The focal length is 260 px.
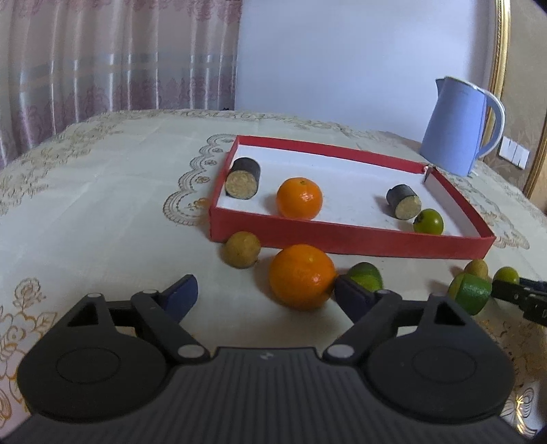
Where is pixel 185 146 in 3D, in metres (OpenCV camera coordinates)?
(-0.130, -0.111, 0.379)

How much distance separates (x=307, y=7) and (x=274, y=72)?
39.1 centimetres

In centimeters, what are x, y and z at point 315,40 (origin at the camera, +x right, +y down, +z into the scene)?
(22.4, -82.3, 96.8)

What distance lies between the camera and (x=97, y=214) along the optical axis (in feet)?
0.70

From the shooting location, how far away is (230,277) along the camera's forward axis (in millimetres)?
177

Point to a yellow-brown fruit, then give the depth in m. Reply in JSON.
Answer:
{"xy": [241, 253], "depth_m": 0.177}

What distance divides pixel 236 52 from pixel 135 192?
120.0 centimetres

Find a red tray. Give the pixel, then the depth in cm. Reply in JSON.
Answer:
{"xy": [342, 239], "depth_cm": 19.9}

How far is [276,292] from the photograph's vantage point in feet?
0.50

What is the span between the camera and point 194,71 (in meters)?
1.01

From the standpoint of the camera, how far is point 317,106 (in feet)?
3.73

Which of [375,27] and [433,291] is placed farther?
[375,27]

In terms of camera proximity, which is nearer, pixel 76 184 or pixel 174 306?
pixel 174 306

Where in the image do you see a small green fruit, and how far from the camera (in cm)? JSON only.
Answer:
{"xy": [428, 222], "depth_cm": 22.3}

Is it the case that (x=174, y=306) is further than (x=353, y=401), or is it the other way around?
(x=174, y=306)

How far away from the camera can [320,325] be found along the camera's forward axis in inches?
5.89

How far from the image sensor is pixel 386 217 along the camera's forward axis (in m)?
0.27

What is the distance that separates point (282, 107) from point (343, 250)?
3.783ft

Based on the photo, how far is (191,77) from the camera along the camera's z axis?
101.4 cm

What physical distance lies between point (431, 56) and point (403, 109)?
0.31 meters
